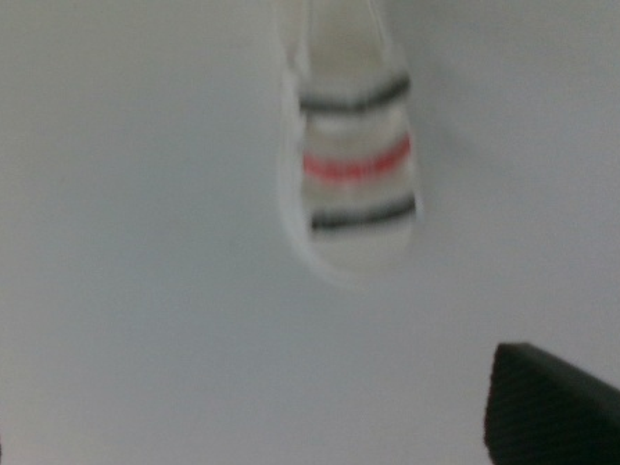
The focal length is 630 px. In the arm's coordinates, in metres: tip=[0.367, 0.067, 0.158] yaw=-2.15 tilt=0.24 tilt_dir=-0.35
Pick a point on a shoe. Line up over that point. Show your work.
Shoe: pixel (355, 153)
Where the gripper would land: (246, 263)
Offset right in the image ≈ 0.046 m
Offset up in the image ≈ 0.046 m
Image right, in the arm's axes = (cos(yaw), sin(yaw)) = (cos(-2.15), sin(-2.15)) = (-0.547, -0.837)
Image up, in the arm's axes = (-sin(yaw), cos(yaw)) = (0.837, -0.547)
Move = offset right × image right + offset up × image up = 0.046 × (-0.547, -0.837) + 0.046 × (0.837, -0.547) = (0.013, -0.064) m
Target = tip + move = (0.367, 0.067) + (0.013, -0.064) = (0.380, 0.003) m
Distance to move = √(0.013² + (-0.064)²) = 0.065 m
Lined up already (within 0.02 m)? 0.065 ≥ 0.02, so no
